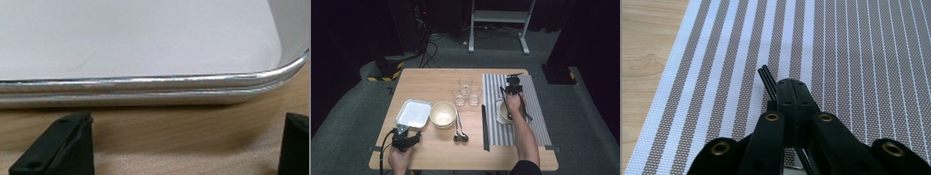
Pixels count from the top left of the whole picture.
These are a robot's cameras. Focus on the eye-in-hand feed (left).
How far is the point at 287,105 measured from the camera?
120 mm

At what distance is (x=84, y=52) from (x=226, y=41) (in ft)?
0.199

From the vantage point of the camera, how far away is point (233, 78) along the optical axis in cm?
9.3

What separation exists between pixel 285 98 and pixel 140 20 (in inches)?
2.78

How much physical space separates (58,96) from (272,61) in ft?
0.278

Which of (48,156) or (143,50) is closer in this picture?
(48,156)

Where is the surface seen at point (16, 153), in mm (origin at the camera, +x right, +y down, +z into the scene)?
(-49, 23, 108)

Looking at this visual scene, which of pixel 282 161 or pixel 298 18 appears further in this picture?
pixel 298 18

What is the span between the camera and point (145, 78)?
92 mm

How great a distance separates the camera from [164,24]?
0.457ft

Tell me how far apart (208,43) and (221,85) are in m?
0.041

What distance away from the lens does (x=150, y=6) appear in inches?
5.76

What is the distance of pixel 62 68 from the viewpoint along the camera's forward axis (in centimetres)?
12.7

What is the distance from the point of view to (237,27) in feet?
0.449

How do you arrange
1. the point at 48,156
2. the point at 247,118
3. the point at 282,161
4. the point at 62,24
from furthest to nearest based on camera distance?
the point at 62,24 > the point at 247,118 > the point at 282,161 > the point at 48,156

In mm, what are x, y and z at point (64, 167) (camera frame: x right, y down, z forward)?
(-21, 18, 69)

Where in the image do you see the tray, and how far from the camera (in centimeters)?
(106, 85), 9.2 centimeters

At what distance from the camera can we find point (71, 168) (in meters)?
0.073
